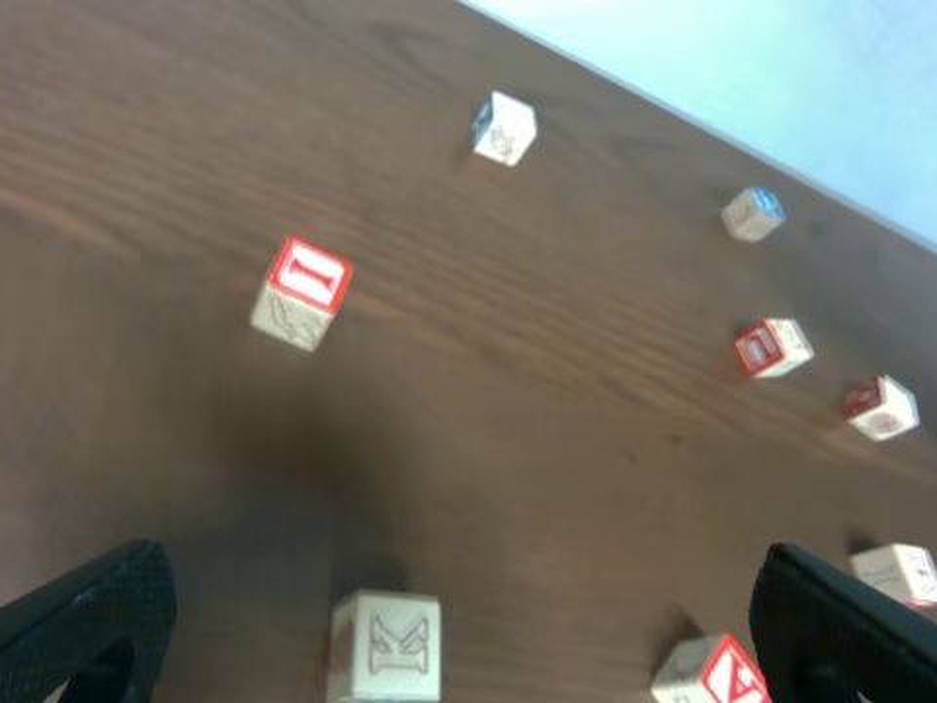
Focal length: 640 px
Q1. The block at (311, 274) is fixed in place; which horizontal direction should the red-marked cube at (772, 348) be shifted to reach it?
[A] left
[B] right
A1. [A]

Q2. Does sliding the red-marked cube at (772, 348) across to the block at (311, 274) bring it closer to the camera or take it farther from the camera?
[A] closer
[B] farther
A2. [A]

